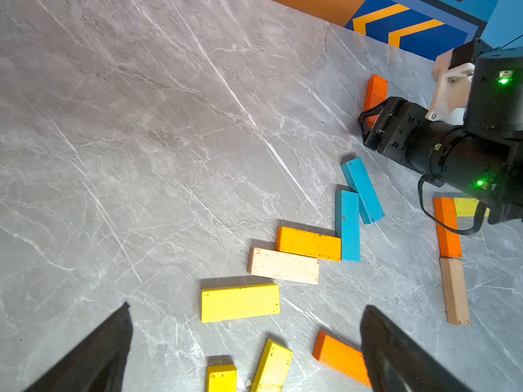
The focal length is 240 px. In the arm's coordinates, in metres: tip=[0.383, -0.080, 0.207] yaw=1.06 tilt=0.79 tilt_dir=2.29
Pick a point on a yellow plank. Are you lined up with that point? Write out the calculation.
Yellow plank: pixel (221, 376)
Going straight down, the gripper lands at: (196, 277)
Gap right in the picture ≈ 0.027 m
Gap up in the picture ≈ -0.088 m
Picture right, in the arm's axes = (cos(yaw), sin(yaw)) = (cos(1.06), sin(1.06)) = (0.489, 0.872)
Picture up, in the arm's axes = (-sin(yaw), cos(yaw)) = (-0.872, 0.489)
Move = gap right × picture right + gap up × picture up = 0.027 × (0.489, 0.872) + (-0.088) × (-0.872, 0.489) = (0.090, -0.019) m
Target = tip + move = (0.383, -0.080) + (0.090, -0.019) = (0.473, -0.099) m
Distance to move = √(0.090² + (-0.019)²) = 0.092 m
Lined up (within 0.02 m)? 0.092 ≥ 0.02, so no
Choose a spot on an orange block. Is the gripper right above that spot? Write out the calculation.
Orange block: pixel (333, 353)
Going straight down, the gripper lands at: (196, 277)
Gap right in the picture ≈ 0.160 m
Gap up in the picture ≈ -0.083 m
Picture right, in the arm's axes = (cos(yaw), sin(yaw)) = (cos(1.06), sin(1.06)) = (0.489, 0.872)
Picture up, in the arm's axes = (-sin(yaw), cos(yaw)) = (-0.872, 0.489)
Move = gap right × picture right + gap up × picture up = 0.160 × (0.489, 0.872) + (-0.083) × (-0.872, 0.489) = (0.151, 0.099) m
Target = tip + move = (0.383, -0.080) + (0.151, 0.099) = (0.534, 0.019) m
Distance to move = √(0.151² + 0.099²) = 0.181 m
Lined up (within 0.02 m)? 0.181 ≥ 0.02, so no
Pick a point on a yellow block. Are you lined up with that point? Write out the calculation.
Yellow block: pixel (245, 301)
Going straight down, the gripper lands at: (196, 277)
Gap right in the picture ≈ 0.051 m
Gap up in the picture ≈ -0.024 m
Picture right, in the arm's axes = (cos(yaw), sin(yaw)) = (cos(1.06), sin(1.06)) = (0.489, 0.872)
Picture up, in the arm's axes = (-sin(yaw), cos(yaw)) = (-0.872, 0.489)
Move = gap right × picture right + gap up × picture up = 0.051 × (0.489, 0.872) + (-0.024) × (-0.872, 0.489) = (0.046, 0.033) m
Target = tip + move = (0.383, -0.080) + (0.046, 0.033) = (0.429, -0.047) m
Distance to move = √(0.046² + 0.033²) = 0.057 m
Lined up (within 0.02 m)? 0.057 ≥ 0.02, so no
